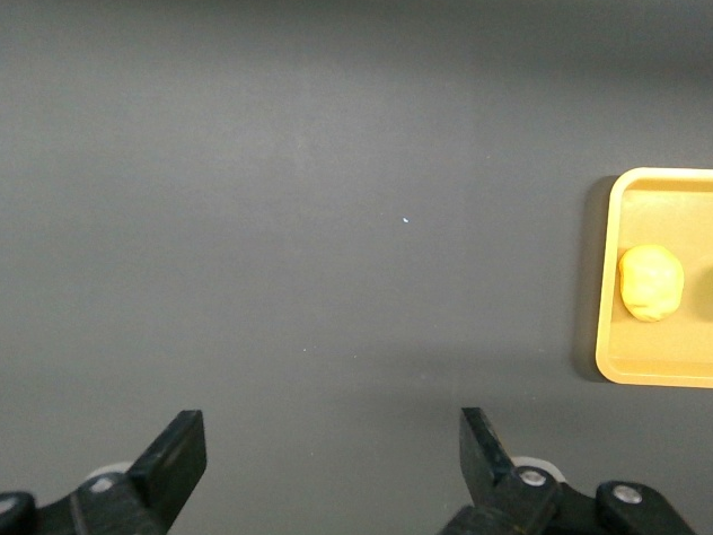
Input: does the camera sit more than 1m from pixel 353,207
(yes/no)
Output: no
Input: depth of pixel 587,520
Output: 0.097m
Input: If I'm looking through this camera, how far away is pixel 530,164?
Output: 0.544m
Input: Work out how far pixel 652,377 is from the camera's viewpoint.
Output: 0.531m
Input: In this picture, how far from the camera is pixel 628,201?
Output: 0.536m
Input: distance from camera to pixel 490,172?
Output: 0.547m
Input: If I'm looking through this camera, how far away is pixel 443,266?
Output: 0.561m
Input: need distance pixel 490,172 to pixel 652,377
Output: 0.324m
